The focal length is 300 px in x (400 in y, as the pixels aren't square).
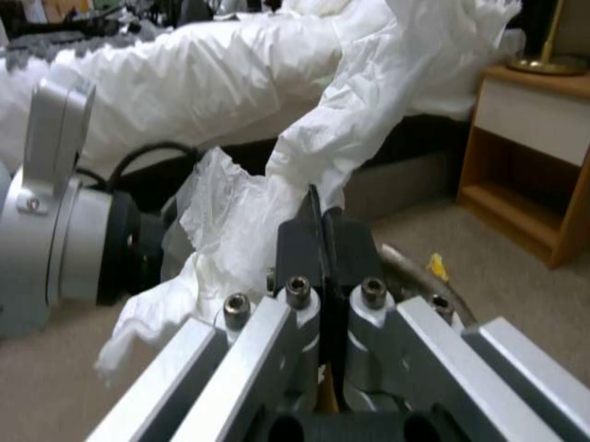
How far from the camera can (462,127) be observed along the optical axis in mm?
1237

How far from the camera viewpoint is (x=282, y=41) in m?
0.78

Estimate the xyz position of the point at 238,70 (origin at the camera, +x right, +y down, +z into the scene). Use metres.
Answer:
(-0.141, -0.285, 0.734)

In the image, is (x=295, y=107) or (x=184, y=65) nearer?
(x=184, y=65)

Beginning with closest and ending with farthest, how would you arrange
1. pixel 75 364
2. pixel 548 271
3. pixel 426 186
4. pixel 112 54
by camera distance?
pixel 112 54
pixel 75 364
pixel 548 271
pixel 426 186

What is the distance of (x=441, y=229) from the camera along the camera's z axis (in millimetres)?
1223

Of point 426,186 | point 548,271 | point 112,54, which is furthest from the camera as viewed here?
point 426,186

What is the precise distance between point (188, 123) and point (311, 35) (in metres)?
0.37

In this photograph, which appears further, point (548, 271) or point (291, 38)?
point (548, 271)

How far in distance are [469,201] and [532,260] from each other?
29.6 centimetres

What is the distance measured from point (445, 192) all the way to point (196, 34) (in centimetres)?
115.1

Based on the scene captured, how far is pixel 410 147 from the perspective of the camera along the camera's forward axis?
1155 millimetres

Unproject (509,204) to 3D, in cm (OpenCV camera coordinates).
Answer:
(87.0, -6.0, 119.5)

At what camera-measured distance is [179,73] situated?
2.253 feet

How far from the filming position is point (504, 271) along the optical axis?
1.02 m

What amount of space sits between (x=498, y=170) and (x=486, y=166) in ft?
0.30

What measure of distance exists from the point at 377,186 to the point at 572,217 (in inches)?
23.67

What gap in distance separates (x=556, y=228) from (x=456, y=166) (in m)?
0.40

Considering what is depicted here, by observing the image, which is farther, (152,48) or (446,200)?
(446,200)

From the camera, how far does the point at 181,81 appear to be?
696 millimetres

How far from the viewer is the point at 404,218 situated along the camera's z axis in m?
1.28

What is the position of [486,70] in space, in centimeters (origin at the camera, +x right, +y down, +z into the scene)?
(70.6, -42.8, 108.6)

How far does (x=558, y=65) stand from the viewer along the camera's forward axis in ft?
3.17
